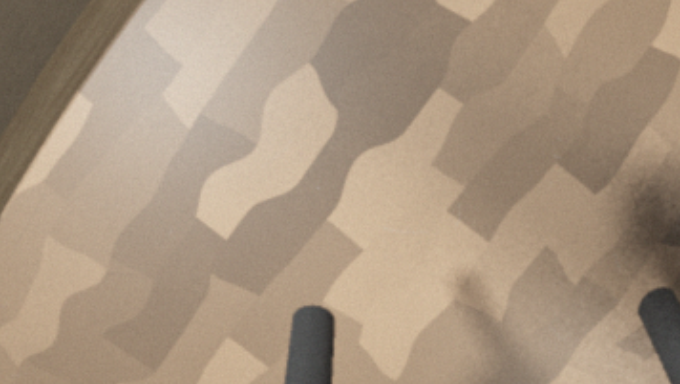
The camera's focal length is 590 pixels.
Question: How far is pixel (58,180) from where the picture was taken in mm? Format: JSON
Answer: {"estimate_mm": 221}

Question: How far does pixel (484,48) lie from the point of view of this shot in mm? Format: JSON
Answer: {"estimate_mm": 218}

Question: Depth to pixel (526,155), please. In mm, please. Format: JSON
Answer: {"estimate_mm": 225}

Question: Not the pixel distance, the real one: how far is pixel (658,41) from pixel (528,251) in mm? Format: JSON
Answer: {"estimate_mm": 106}

